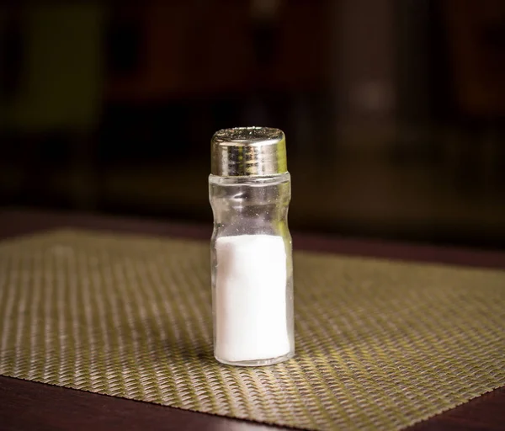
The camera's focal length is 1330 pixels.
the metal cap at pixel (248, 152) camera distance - 0.552 m
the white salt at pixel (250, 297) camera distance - 0.569 m
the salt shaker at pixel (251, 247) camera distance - 0.568 m
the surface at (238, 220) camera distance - 0.572 m
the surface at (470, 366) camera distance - 0.564 m
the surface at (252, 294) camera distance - 0.569 m
